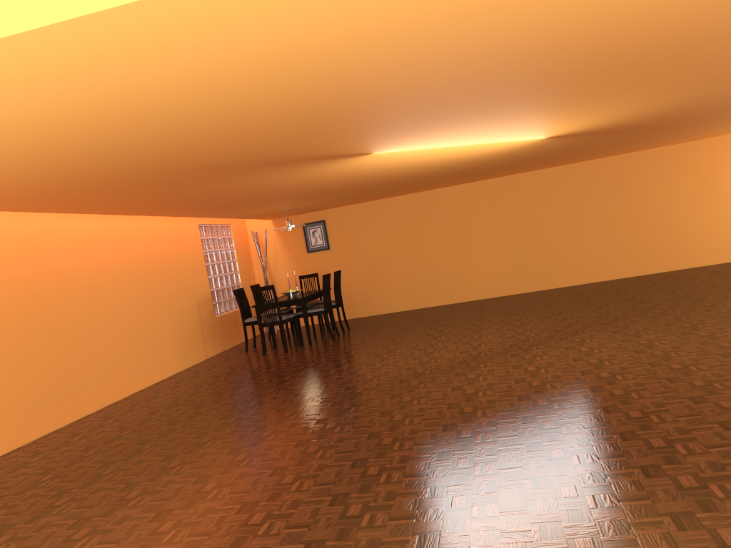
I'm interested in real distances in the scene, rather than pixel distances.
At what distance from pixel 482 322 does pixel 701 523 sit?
5.02m

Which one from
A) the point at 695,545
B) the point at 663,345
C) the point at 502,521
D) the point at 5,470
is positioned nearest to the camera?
the point at 695,545

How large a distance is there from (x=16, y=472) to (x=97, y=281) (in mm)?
2314

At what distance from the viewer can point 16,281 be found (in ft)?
16.4

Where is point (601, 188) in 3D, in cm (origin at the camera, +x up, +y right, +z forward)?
(120, 331, 889)

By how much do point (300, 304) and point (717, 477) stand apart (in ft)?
18.6

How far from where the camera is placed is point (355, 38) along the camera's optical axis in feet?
6.78

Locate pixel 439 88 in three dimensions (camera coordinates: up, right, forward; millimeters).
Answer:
(869, 345, 2960)

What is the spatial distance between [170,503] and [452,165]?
4.50 m

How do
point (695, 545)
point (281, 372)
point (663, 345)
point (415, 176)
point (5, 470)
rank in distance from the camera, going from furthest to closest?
point (415, 176) > point (281, 372) > point (663, 345) > point (5, 470) > point (695, 545)

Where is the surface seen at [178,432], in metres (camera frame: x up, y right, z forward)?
(-1.10, -1.30, 4.39)

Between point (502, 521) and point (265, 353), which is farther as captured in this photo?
point (265, 353)

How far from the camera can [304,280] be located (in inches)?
359

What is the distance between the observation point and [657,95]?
424 centimetres

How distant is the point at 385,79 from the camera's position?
2641 millimetres

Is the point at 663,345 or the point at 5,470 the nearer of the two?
the point at 5,470

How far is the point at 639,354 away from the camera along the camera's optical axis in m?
4.32

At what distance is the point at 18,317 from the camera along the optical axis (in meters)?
4.96

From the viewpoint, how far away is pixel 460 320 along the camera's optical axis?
296 inches

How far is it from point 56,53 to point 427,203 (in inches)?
308

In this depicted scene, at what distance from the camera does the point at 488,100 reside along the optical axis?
344 centimetres

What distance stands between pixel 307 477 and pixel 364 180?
3.96 m

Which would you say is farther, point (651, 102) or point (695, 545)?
point (651, 102)
